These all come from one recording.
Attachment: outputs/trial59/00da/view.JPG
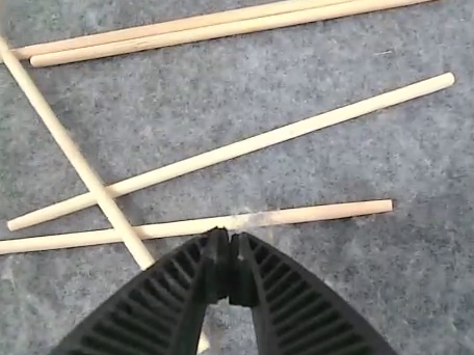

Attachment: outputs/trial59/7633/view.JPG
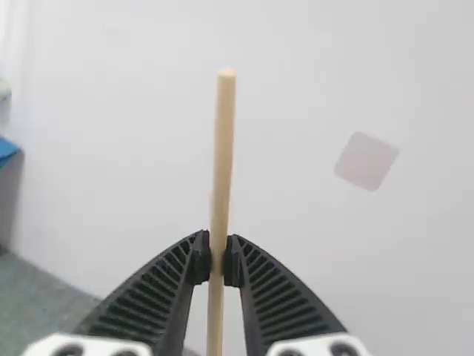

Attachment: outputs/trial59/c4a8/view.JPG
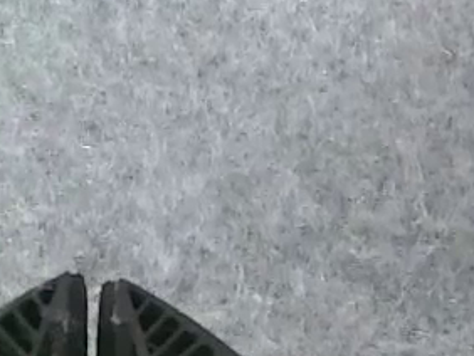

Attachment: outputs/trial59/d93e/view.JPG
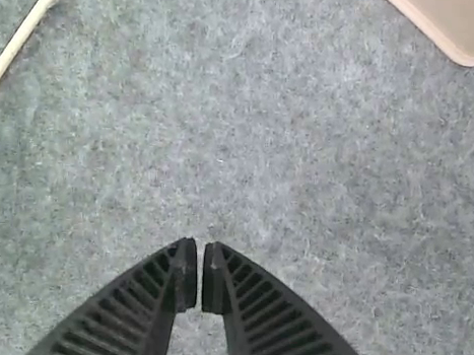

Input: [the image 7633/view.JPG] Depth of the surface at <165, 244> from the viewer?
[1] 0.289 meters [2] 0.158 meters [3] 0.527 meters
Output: 3
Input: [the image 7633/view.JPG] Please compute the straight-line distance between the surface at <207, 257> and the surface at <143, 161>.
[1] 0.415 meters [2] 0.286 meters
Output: 1
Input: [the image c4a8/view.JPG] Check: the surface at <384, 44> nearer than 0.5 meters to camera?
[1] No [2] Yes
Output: 2
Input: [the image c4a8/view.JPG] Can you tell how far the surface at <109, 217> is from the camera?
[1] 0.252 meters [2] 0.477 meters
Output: 1
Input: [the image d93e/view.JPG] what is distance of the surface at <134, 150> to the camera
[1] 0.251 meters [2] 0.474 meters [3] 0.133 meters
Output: 1
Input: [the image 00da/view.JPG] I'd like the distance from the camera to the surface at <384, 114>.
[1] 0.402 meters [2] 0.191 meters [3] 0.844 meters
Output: 2
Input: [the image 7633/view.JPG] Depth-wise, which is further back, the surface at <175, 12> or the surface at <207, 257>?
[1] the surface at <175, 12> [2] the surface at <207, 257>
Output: 1
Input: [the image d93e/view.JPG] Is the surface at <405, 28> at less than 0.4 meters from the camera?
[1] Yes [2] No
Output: 1
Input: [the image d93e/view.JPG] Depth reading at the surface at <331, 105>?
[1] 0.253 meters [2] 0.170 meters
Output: 1
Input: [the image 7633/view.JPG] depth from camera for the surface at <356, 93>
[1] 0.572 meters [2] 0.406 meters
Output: 2
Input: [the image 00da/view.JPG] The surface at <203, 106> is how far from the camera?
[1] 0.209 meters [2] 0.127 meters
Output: 1
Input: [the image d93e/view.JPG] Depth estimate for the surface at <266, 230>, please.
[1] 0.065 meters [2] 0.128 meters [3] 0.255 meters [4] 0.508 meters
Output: 3
